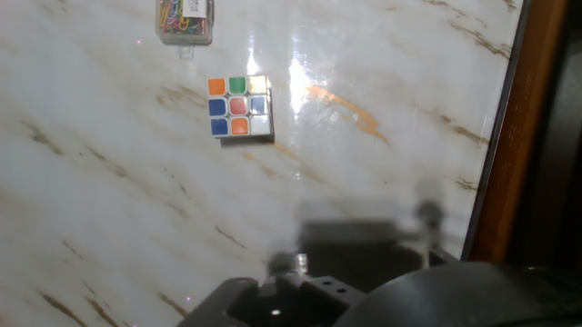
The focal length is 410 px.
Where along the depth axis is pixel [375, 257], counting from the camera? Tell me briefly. I'd say 434 millimeters.
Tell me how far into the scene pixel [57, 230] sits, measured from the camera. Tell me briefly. About 436 millimeters from the camera.
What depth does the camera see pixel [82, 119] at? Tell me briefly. 430 millimeters or so.
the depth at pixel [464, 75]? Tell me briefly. Estimated at 423 millimeters.
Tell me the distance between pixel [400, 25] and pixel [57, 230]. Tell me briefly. Close to 416 millimeters.
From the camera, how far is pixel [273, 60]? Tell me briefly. 425 millimeters.
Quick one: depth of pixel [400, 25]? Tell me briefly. The camera is 421 millimeters from pixel [400, 25].
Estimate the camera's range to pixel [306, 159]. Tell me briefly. Approximately 430 millimeters.
